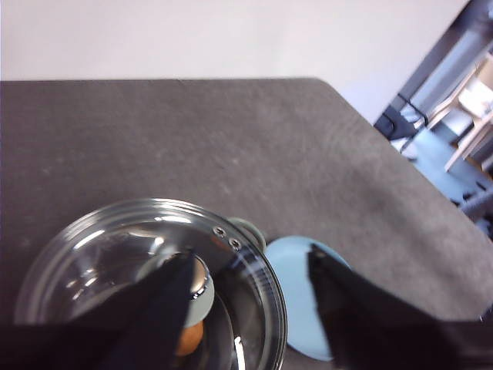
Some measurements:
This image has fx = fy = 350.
Which way and how far, horizontally and vertically, to line the fingers up with the plate seen at [296, 301]? No need to be exact.
Answer:
Right: 69 mm, down: 287 mm.
My fingers vs the lid seen at [116, 255]: how far apart, left to right? No need to be exact.
Answer:
Left: 148 mm.
What's the approach distance from the fingertips to the plate seen at [296, 301]? No need to be exact.
Answer:
331 mm.
If the end effector travels 300 mm straight along where it's pointed, does it stop short of the lid seen at [116, 255]?
Answer:
No.
